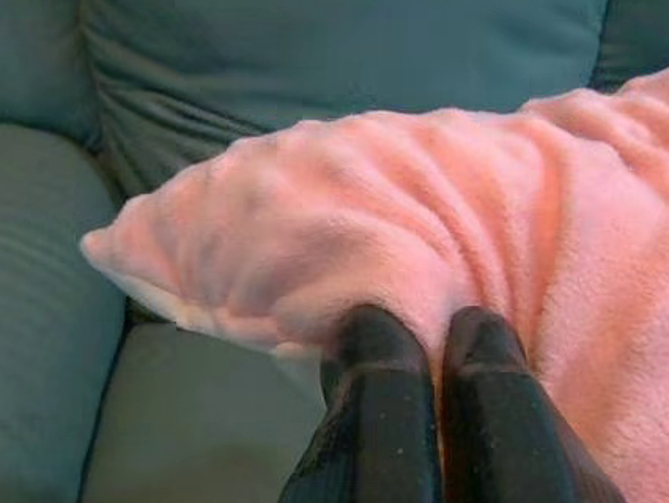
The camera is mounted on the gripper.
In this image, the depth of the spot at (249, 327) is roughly 5.3 inches.
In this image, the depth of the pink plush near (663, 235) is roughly 4.5 inches.
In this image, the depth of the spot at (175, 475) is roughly 19.8 inches.
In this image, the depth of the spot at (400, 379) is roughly 2.9 inches.
